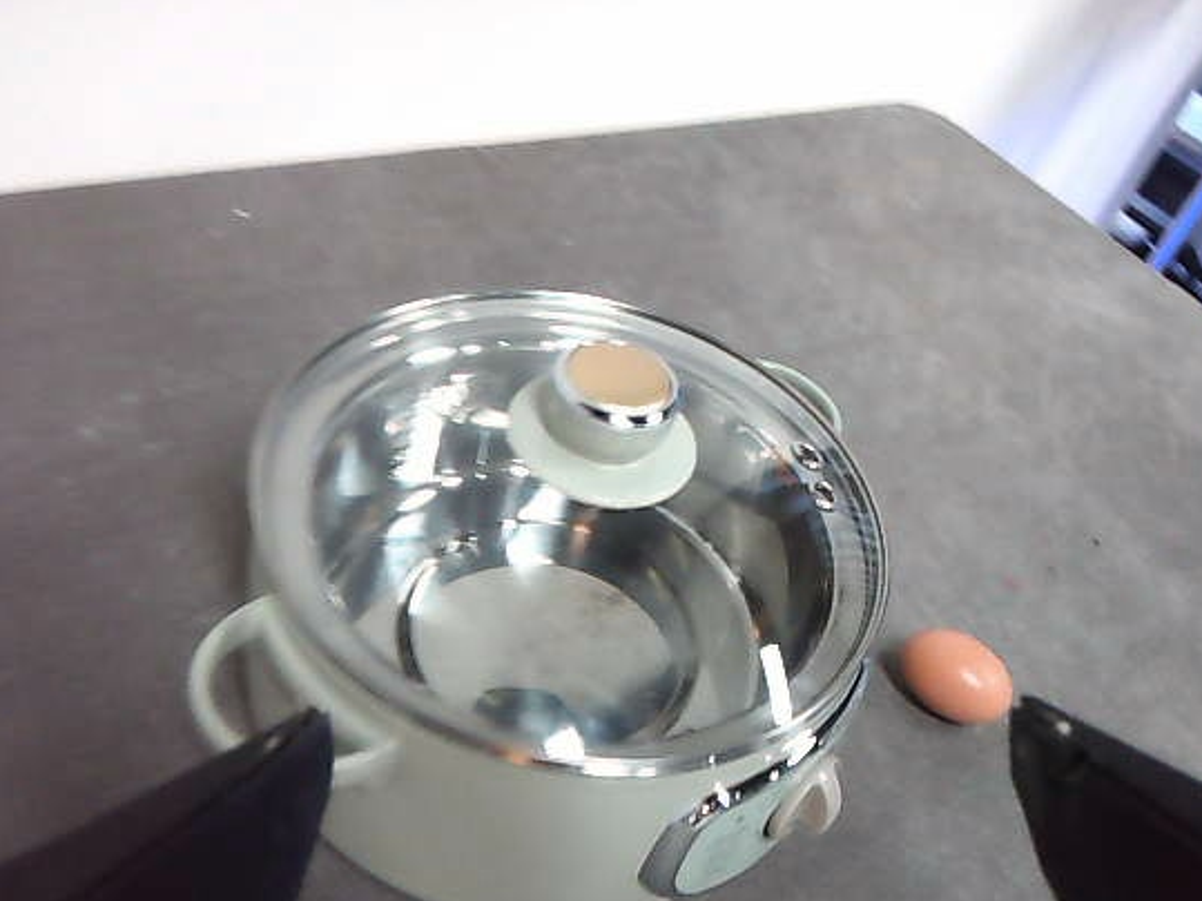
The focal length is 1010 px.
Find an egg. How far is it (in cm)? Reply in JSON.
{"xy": [960, 674], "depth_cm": 51.5}
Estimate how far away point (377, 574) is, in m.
0.423
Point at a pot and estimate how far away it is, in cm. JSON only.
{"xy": [543, 779], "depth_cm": 31.1}
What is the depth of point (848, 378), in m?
0.714
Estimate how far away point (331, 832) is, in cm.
37.0
